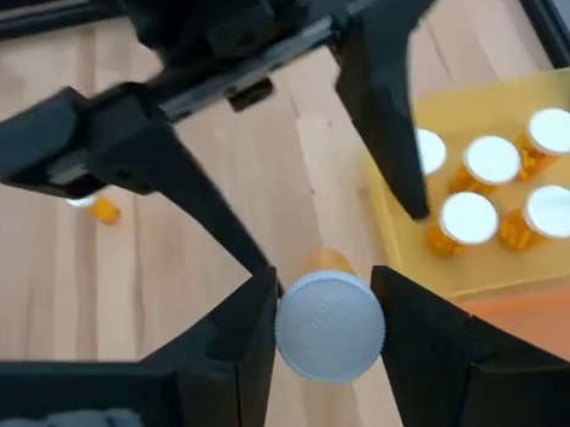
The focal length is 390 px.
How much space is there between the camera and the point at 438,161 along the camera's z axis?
34.1cm

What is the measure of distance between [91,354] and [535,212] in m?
0.42

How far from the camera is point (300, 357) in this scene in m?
0.09

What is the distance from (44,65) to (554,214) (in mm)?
598

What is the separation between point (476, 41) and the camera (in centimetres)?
46.2

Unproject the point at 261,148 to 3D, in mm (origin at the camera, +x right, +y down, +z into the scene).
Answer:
(-26, -72, 435)

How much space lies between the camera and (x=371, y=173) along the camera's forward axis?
391mm

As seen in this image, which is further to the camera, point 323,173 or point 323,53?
point 323,53

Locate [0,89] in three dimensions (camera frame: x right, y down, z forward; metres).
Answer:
(-0.365, -0.159, 0.494)

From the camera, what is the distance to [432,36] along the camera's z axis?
46.9cm

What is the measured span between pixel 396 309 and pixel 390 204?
33.0cm

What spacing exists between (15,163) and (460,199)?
1.020 feet

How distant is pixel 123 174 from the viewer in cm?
13.7

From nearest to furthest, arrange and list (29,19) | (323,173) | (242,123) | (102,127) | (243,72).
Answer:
(102,127)
(243,72)
(323,173)
(242,123)
(29,19)

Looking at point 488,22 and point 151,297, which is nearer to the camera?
point 151,297

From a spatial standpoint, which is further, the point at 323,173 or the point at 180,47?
the point at 323,173

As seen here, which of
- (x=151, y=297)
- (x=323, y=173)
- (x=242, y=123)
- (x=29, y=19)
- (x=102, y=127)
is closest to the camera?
(x=102, y=127)

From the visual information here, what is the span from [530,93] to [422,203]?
0.33 metres

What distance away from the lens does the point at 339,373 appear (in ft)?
0.29

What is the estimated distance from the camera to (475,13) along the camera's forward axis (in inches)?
18.71

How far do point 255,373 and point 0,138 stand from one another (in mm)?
109

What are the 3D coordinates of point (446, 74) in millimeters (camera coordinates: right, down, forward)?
(186, -161, 449)

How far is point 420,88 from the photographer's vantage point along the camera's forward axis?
445 millimetres
